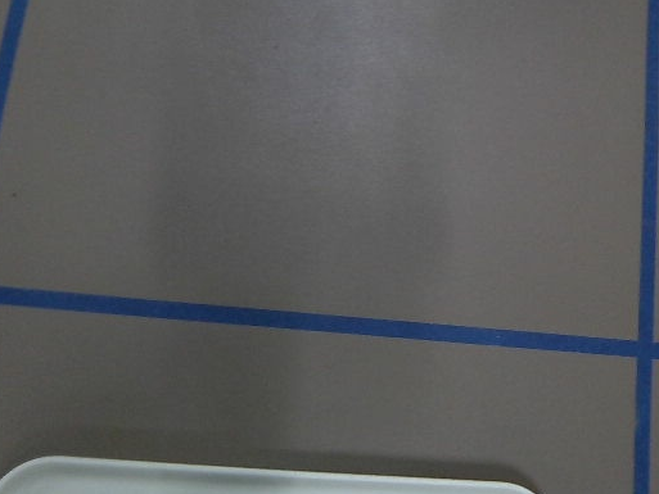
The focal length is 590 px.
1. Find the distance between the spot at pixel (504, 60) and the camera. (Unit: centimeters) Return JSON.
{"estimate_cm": 37.6}
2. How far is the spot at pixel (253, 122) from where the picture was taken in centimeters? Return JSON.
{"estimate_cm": 36.1}
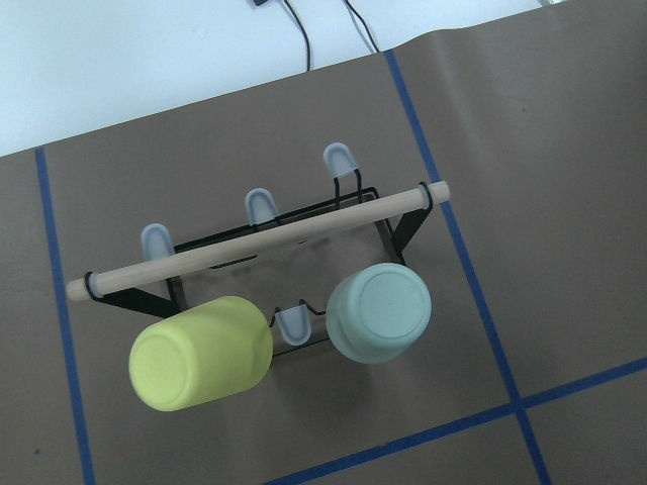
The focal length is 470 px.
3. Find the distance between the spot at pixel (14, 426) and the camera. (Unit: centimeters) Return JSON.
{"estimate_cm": 44.6}
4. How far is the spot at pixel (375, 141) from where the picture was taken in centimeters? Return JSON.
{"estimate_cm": 51.0}
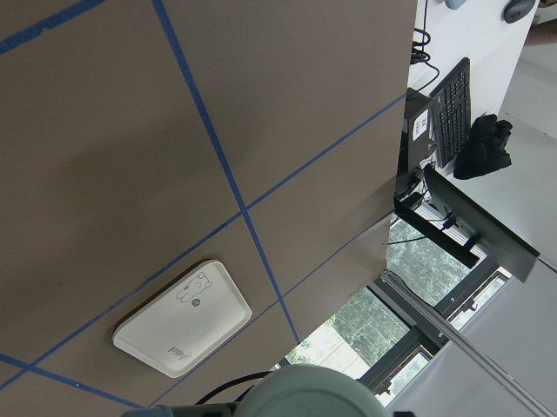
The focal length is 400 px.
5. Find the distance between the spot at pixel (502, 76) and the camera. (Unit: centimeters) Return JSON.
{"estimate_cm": 129.9}
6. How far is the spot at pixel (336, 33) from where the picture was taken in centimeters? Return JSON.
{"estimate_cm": 57.1}
